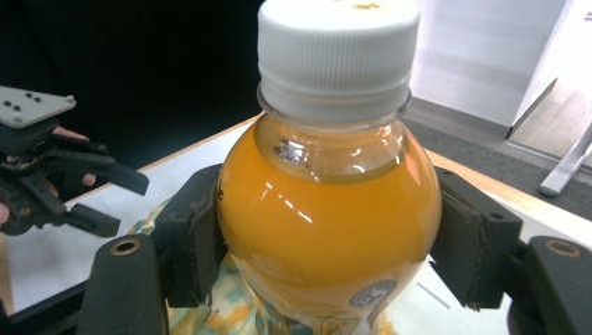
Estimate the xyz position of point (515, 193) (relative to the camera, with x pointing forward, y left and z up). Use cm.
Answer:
(41.5, -30.4, -3.6)

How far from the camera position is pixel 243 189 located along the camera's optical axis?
72 millimetres

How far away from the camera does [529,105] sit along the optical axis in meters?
1.641

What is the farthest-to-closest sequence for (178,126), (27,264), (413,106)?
(413,106), (178,126), (27,264)

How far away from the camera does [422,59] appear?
167.4 centimetres

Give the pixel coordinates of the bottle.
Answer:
(328, 210)

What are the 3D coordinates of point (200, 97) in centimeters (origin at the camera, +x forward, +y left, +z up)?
(132.9, 41.6, 30.7)

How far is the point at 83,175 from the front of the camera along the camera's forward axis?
31.5 centimetres

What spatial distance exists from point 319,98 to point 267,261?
38 mm

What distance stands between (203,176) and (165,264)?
0.029 metres

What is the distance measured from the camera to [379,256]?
0.064m

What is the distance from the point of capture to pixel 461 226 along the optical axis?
0.249 feet

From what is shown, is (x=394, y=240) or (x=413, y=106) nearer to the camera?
(x=394, y=240)

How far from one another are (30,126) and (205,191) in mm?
264

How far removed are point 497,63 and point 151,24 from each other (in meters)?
1.519

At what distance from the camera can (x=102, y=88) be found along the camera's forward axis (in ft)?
3.613

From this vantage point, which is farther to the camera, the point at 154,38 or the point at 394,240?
the point at 154,38

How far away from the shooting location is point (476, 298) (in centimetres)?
7.4
